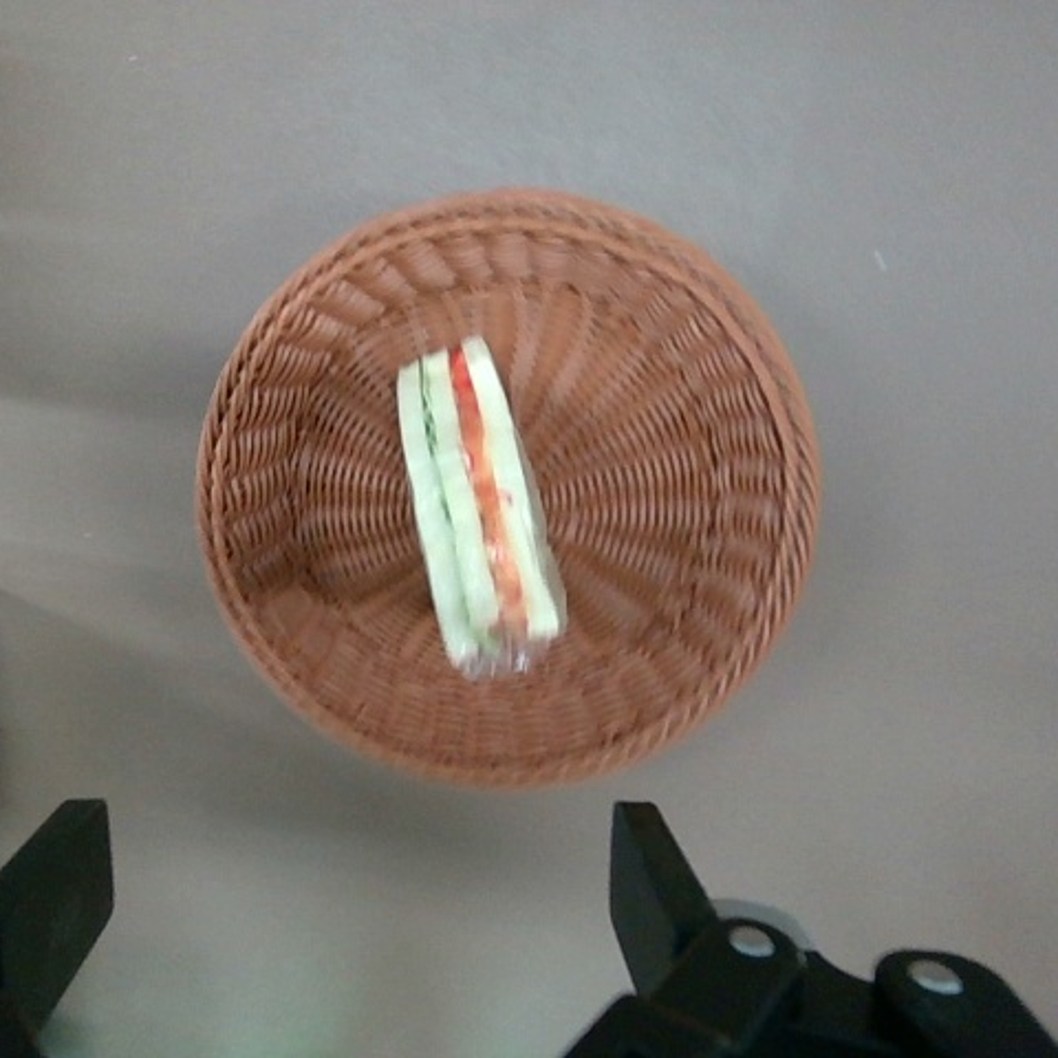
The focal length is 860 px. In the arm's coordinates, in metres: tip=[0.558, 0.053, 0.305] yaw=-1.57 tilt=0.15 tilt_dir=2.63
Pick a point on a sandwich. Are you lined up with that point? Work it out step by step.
Sandwich: pixel (477, 508)
Spot straight below the gripper: (436, 516)
Error right in the image ≈ 0.018 m
Error up in the image ≈ 0.005 m
Image right, in the arm's axes = (cos(yaw), sin(yaw)) = (cos(-1.57), sin(-1.57)) = (0.001, -1.000)
Image up, in the arm's axes = (-sin(yaw), cos(yaw)) = (1.000, 0.001)
Move = error right · image right + error up · image up = 0.018 · (0.001, -1.000) + 0.005 · (1.000, 0.001) = (0.005, -0.018) m
Target = tip + move = (0.558, 0.053) + (0.005, -0.018) = (0.563, 0.035) m
Length of the move = √(0.005² + (-0.018)²) = 0.019 m
Lined up (within 0.02 m)? 0.019 < 0.02, so yes
